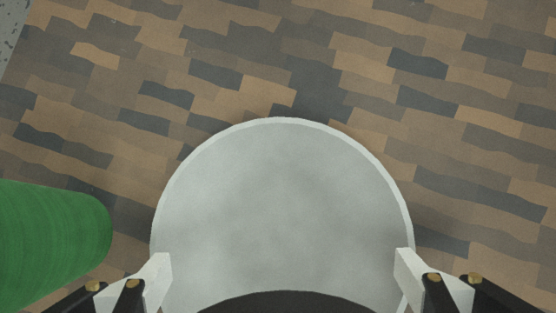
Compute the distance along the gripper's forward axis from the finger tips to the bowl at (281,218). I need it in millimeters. 34 mm
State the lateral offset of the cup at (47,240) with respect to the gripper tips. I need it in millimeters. Left by 98 mm
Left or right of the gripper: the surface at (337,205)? Right
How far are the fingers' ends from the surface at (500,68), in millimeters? 158 mm
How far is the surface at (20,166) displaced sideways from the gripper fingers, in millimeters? Left by 161 mm
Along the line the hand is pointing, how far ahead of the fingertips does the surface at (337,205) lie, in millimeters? 34 mm
